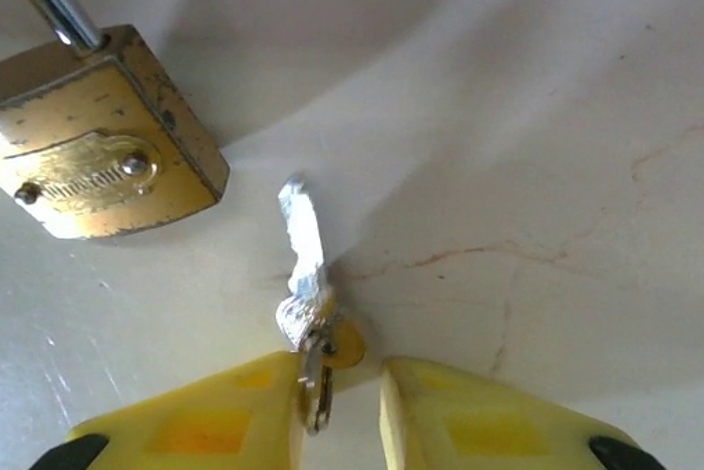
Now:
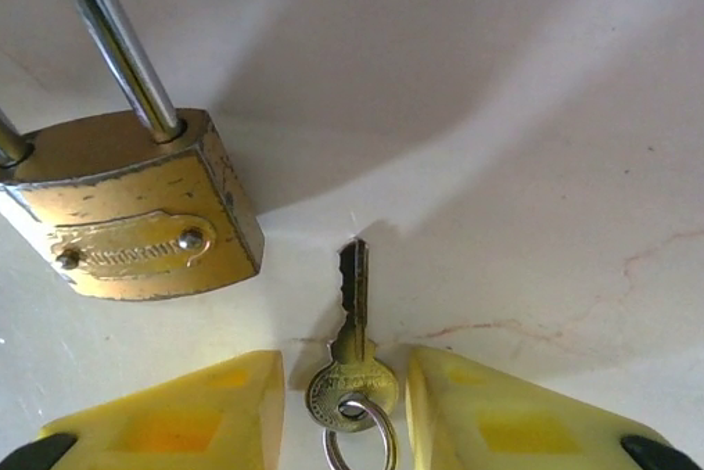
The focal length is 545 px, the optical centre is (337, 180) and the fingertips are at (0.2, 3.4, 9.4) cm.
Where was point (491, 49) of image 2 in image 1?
out of view
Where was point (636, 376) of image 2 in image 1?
[661, 299]
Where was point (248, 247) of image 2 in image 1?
[202, 172]
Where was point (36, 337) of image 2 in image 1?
[37, 287]
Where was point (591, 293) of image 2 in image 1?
[596, 204]
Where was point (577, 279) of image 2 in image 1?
[578, 188]
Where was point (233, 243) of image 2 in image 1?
[182, 166]
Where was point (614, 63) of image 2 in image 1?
out of view
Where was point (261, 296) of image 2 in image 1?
[236, 232]
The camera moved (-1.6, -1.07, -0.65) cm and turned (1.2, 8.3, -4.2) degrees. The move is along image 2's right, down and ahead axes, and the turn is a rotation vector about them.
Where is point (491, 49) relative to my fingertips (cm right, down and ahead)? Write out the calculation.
Match in image 1: out of view, so can't triangulate
Depth ≈ 7.8 cm
Right of the camera = (x − centre x) × depth / focal length = (491 − 337) × 7.8 / 545 = 2.2 cm
Down from the camera = (y − centre y) × depth / focal length = (49 − 180) × 7.8 / 545 = -1.9 cm
From the fingertips = (right, down, depth) − fingertips = (2.2, -1.9, 7.8) − (0.2, 3.4, 9.4) = (2.0, -5.3, -1.6) cm
Between the fingers? no
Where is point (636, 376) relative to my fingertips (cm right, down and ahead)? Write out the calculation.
Match in image 1: (661, 299)
Lens distortion: small
With the camera's turn undone = (661, 299) rotated by (-1.2, -8.3, 4.2) degrees = (554, 322)
Parallax in x = 554 − 636 = -82 px
Pixels from centre = 554 − 337 = 217 px
Depth = (focal length × move right − pixels from centre × move ahead) / parallax = (545 × (-1.6) − 217 × (-0.65)) / (-82) = (-872 − (-141.05)) / (-82) = -730.95 / (-82) = 8.9 cm
Right of the camera = (x − centre x) × depth / focal length = (636 − 337) × 8.9 / 545 = 4.9 cm
Down from the camera = (y − centre y) × depth / focal length = (376 − 180) × 8.9 / 545 = 3.2 cm
From the fingertips = (right, down, depth) − fingertips = (4.9, 3.2, 8.9) − (0.2, 3.4, 9.4) = (4.7, -0.2, -0.5) cm
Between the fingers? maybe
